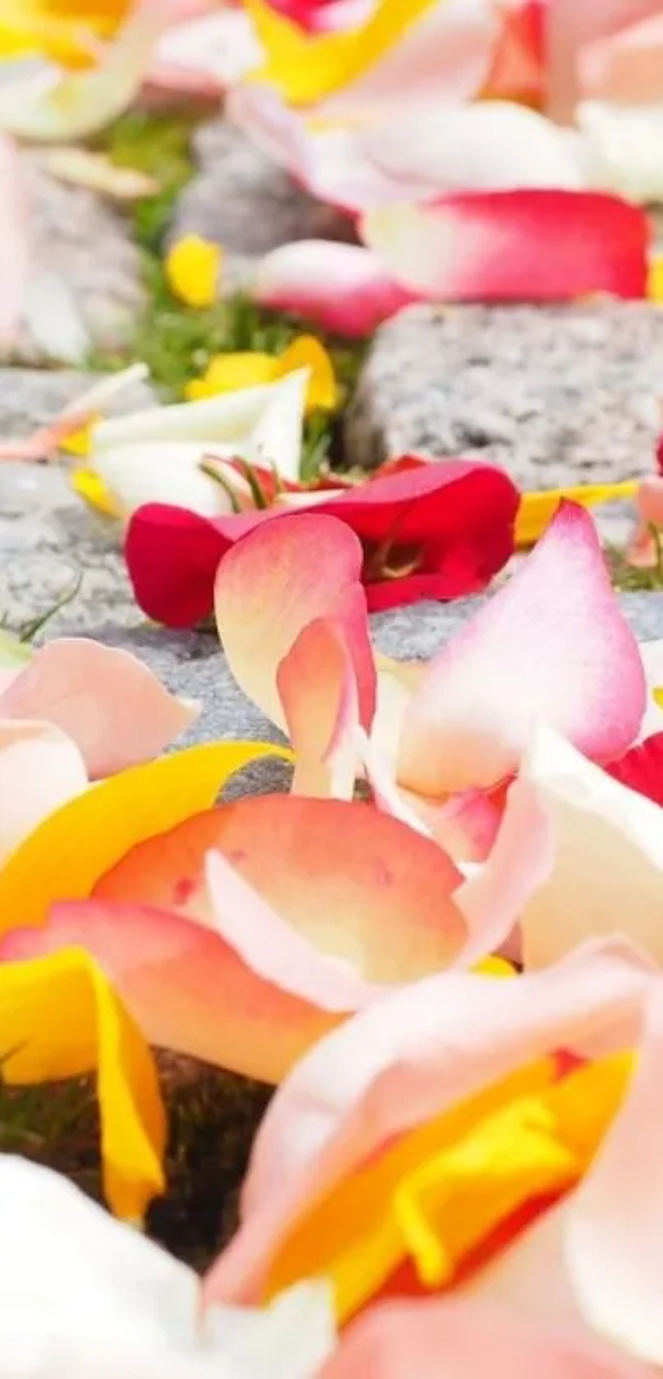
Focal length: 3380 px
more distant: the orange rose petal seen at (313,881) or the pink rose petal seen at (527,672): pink rose petal
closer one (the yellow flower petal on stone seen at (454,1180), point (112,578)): yellow flower petal on stone seen at (454,1180)
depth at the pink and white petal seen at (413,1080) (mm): 375
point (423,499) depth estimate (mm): 595
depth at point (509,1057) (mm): 381
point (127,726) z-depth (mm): 489
